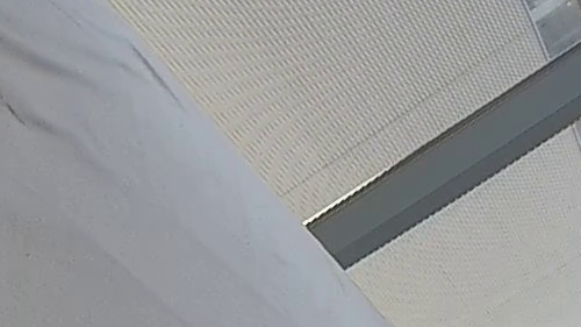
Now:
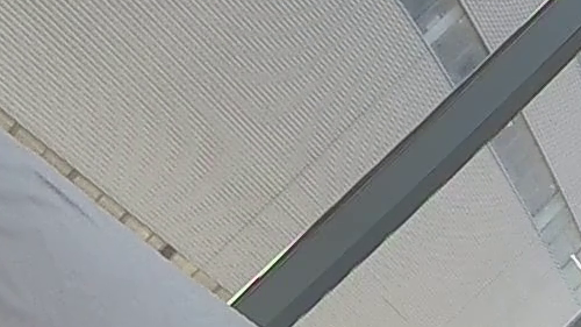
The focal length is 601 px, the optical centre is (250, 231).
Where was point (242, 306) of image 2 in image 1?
[313, 229]
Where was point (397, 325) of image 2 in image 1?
[467, 281]
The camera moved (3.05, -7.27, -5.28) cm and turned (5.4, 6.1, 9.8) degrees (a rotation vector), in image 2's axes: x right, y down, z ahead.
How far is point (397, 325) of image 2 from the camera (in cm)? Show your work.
In image 1: (467, 281)
Lens distortion: too large to triangulate
Estimated depth ≈ 177.4 cm
